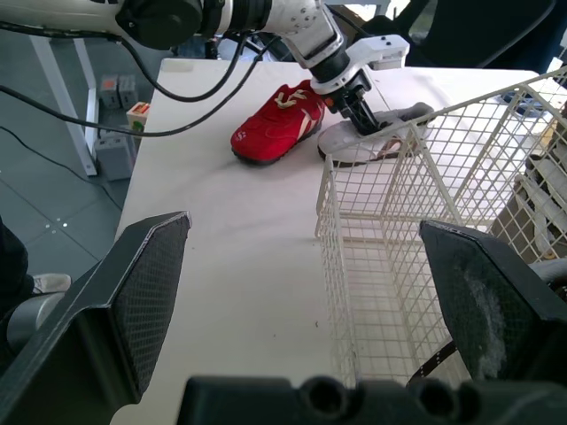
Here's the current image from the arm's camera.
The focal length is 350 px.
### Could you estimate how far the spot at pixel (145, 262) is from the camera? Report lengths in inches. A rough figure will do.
Depth: 3 in.

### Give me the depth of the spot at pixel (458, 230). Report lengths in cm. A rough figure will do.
Somewhere near 8 cm.

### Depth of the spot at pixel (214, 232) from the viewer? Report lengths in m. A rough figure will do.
Around 0.36 m.

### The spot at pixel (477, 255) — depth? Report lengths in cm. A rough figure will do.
The depth is 7 cm.

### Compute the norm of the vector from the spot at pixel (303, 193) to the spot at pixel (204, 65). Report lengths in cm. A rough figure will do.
approx 34 cm

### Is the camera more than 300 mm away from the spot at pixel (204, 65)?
yes

